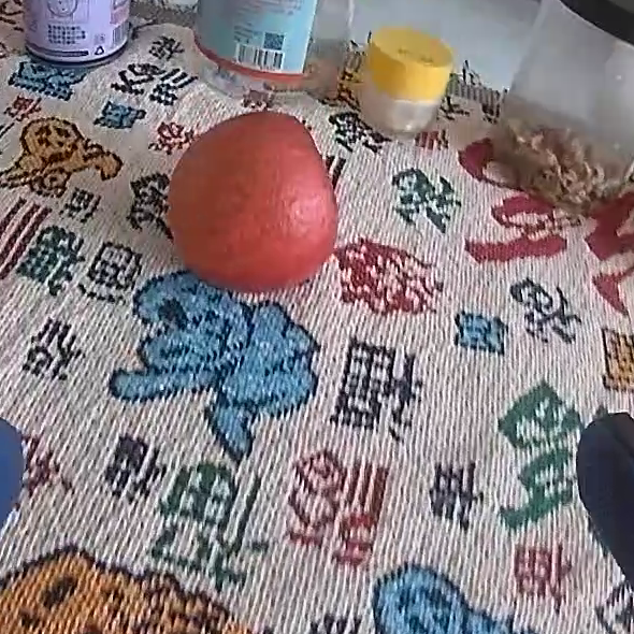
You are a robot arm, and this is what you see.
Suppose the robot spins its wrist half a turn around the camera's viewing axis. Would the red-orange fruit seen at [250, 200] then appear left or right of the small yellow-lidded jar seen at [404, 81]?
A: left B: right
B
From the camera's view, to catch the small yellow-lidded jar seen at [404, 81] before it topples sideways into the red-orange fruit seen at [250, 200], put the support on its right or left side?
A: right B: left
B
